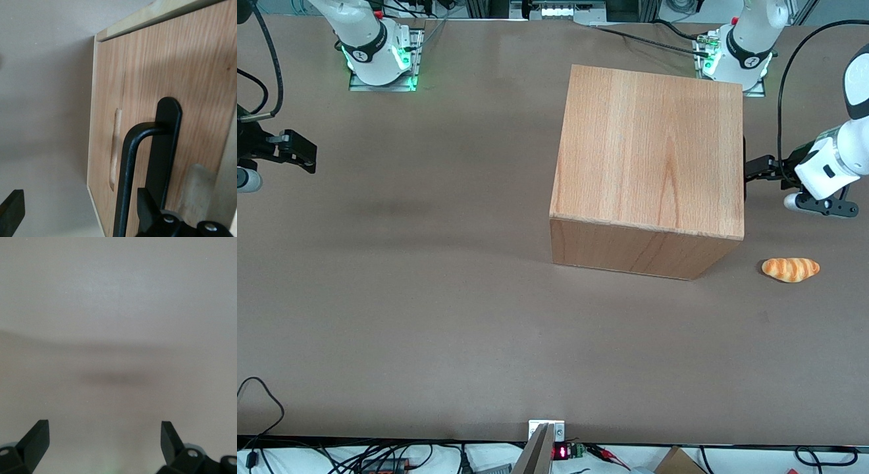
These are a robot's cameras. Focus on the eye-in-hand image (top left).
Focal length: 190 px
Which gripper-frame move puts the fingers right at the black bar handle seen at [129, 173] (cm)? Roughly is fine.
4 to the right, 1 up, 1 back
From this vantage point, how far off is the top drawer seen at [166, 84] (cm)? Roughly is fine. Just the number.
15
Measure the sideways offset of the top drawer seen at [166, 84] from the jaws. Use cm. Roughly is fine.
7 to the right
